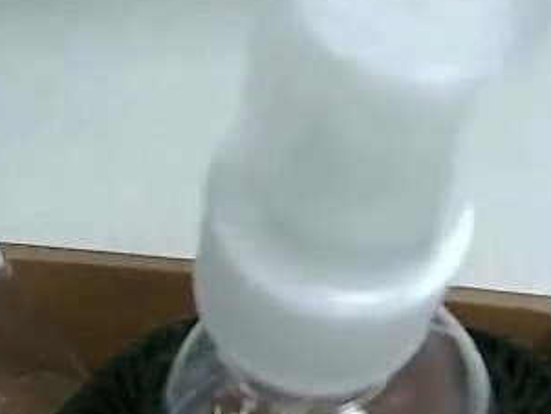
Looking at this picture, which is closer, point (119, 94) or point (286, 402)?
point (286, 402)

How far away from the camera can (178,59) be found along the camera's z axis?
32.9 cm

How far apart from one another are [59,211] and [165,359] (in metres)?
0.176

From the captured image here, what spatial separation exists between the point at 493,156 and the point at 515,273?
48 mm

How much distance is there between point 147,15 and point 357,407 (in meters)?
0.277

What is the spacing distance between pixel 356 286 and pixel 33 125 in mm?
249

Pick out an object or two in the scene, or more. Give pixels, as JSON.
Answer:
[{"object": "capped bottle", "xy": [348, 140]}]

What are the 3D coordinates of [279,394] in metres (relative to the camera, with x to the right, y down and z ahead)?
(0.000, 0.023, 0.101)

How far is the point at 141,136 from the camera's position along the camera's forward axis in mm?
301

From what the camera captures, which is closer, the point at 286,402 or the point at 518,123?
the point at 286,402

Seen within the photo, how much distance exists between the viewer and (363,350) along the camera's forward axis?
92mm

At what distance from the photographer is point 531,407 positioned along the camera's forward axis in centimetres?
10.5

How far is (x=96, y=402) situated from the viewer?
109mm

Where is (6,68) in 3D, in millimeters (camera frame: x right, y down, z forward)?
(-105, -54, 338)

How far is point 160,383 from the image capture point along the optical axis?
4.52 inches

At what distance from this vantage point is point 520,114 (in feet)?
0.916

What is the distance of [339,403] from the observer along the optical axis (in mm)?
102
